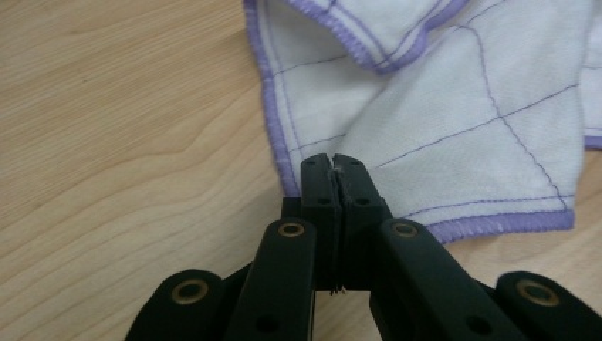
Query: Depth-wise, which is further back, point (585, 326) or point (474, 127)?
Result: Point (474, 127).
Query: Tell which is farther away: point (561, 137) or point (269, 256).
Result: Point (561, 137).
Query: distance from camera to the cloth located at (439, 121)? I need it in centimetres. Roughly is fine.
Result: 12 cm.
Query: Tell me if point (0, 243) is farther away than point (246, 29). (Y/N)
Result: N.
